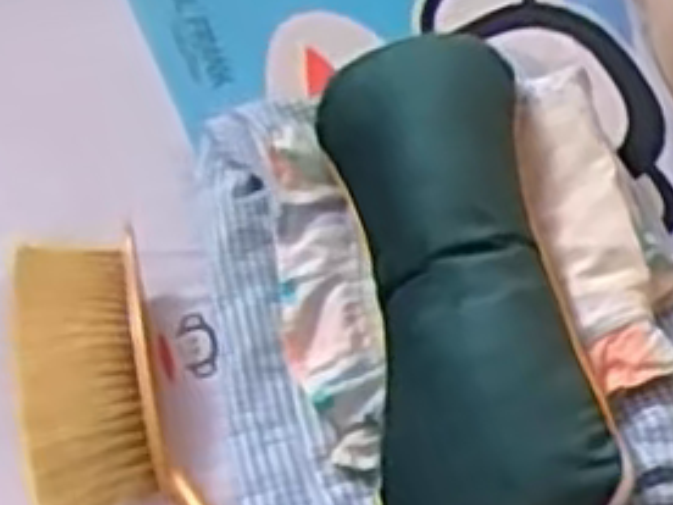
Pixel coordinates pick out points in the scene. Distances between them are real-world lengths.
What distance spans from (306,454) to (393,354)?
0.307ft

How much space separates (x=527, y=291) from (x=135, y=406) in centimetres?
25.9

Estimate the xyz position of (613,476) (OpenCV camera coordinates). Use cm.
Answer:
(15.0, 12.2, 82.8)

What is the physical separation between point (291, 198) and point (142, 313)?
0.13 meters

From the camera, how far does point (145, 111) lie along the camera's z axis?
1.20m

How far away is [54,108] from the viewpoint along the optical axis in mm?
1222

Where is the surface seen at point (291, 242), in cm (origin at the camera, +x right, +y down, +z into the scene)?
(-3.0, -0.7, 103.6)

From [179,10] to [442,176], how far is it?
0.40 m

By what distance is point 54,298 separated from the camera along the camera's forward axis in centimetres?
104.3

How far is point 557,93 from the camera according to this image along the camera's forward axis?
1088 mm

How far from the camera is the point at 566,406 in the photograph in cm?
84.8

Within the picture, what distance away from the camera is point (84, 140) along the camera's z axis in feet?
3.87

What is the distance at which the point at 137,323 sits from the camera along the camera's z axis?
1.03 meters

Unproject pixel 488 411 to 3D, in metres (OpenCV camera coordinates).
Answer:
(0.085, 0.089, 0.856)

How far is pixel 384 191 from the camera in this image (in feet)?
3.22

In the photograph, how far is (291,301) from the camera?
3.366 ft
